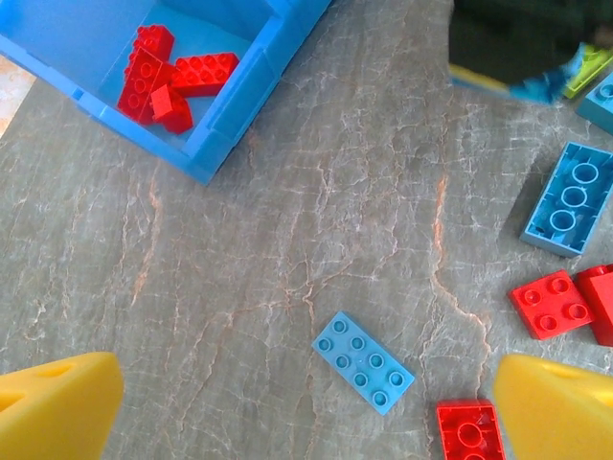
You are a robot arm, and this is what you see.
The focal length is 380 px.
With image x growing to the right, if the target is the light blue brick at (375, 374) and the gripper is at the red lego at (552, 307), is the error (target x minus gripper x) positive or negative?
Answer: negative
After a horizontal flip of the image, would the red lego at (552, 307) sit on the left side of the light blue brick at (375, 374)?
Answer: yes
